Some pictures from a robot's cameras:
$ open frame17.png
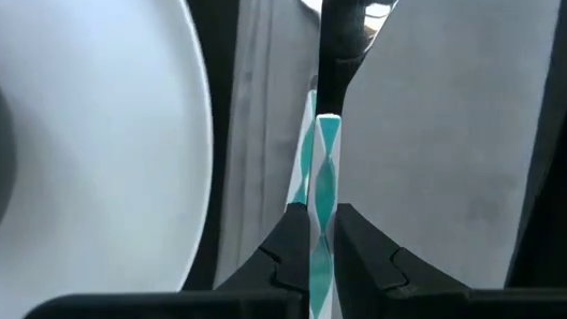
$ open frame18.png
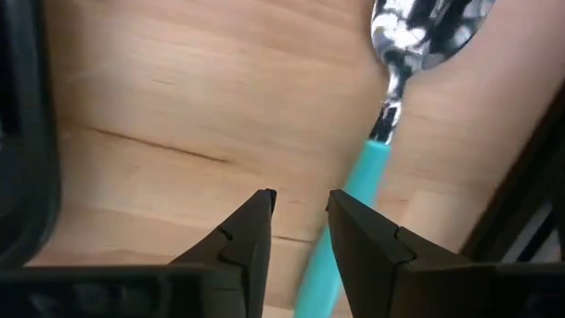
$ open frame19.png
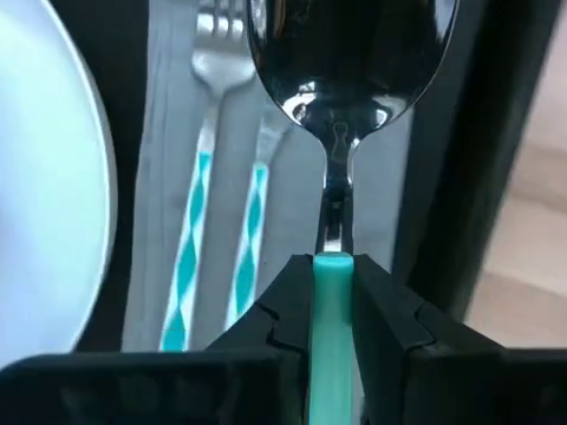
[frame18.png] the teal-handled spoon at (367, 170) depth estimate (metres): 0.134
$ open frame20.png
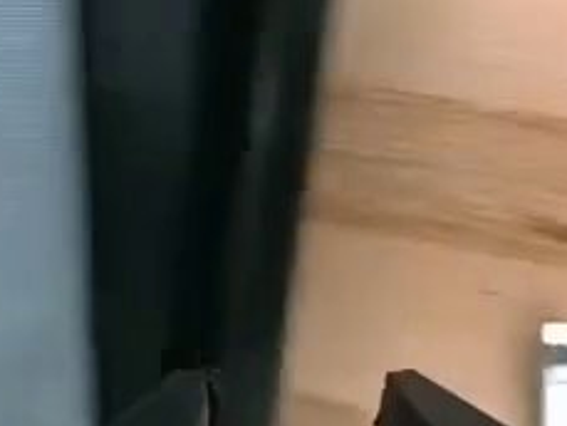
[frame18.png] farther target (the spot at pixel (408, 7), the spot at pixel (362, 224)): spot at pixel (408, 7)
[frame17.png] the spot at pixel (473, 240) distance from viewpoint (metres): 0.144
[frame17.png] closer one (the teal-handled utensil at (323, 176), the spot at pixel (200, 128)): teal-handled utensil at (323, 176)
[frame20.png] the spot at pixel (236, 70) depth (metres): 0.134
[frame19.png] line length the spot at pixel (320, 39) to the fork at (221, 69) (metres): 0.088
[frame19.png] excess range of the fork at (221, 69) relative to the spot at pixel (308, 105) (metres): 0.071
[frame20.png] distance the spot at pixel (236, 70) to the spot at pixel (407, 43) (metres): 0.029
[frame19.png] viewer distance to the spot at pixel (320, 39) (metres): 0.096
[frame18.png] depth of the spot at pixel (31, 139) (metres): 0.117
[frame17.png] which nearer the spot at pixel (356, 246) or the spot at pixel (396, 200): spot at pixel (356, 246)
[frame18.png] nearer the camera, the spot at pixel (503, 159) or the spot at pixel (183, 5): spot at pixel (183, 5)
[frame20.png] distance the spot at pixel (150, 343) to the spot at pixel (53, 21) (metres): 0.057
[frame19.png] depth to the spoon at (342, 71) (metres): 0.098
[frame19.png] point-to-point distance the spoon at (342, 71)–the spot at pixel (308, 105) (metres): 0.012
